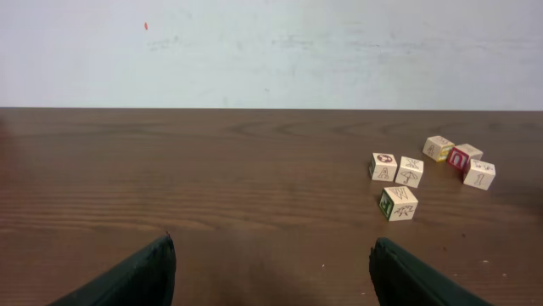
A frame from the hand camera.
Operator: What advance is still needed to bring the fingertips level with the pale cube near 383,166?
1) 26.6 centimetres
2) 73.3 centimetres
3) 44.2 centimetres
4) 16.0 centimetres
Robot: 1
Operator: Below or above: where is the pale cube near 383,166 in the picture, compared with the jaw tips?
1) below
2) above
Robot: 2
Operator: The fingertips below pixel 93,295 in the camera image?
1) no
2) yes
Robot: 1
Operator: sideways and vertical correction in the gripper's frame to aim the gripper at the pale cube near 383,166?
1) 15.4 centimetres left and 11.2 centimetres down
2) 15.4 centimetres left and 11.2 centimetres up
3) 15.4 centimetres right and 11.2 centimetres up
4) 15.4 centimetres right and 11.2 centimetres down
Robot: 4
